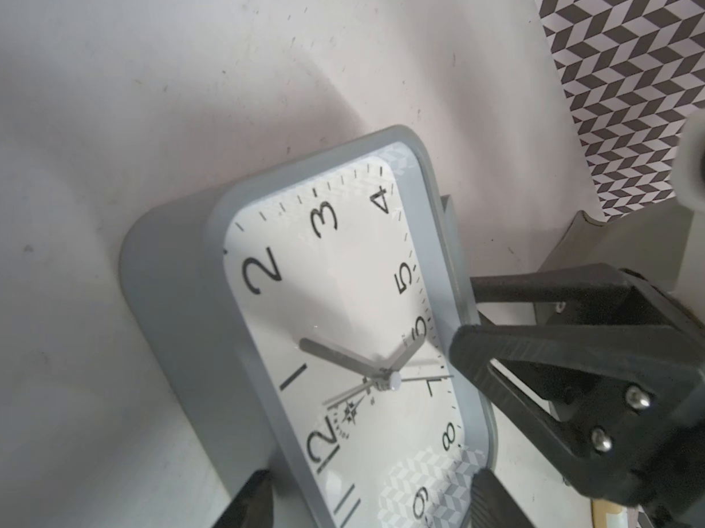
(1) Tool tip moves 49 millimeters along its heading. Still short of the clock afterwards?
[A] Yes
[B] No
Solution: [B]
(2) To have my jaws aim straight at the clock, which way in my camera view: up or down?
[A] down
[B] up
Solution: [B]
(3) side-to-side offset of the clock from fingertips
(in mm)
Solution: left: 14 millimeters
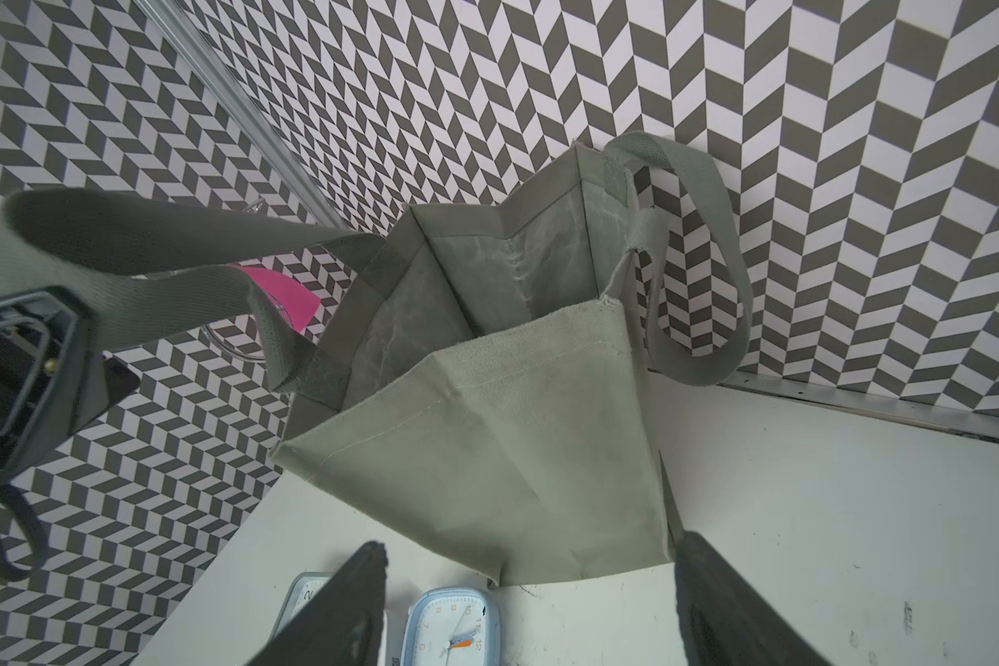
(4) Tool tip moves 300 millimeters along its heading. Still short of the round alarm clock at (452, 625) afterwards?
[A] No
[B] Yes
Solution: [A]
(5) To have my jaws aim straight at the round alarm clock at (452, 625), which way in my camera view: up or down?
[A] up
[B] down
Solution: [B]
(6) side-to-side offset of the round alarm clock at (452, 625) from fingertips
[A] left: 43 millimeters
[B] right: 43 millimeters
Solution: [A]
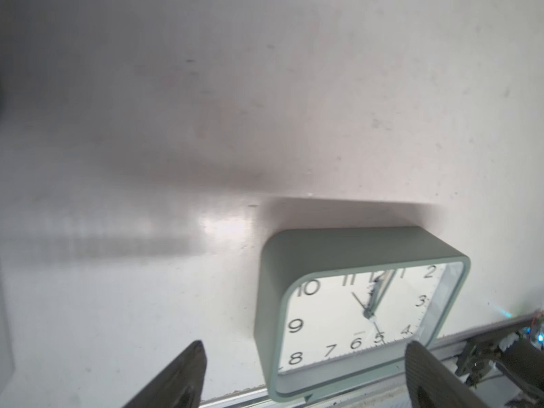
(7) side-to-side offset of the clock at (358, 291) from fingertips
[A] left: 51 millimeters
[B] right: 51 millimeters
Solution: [B]
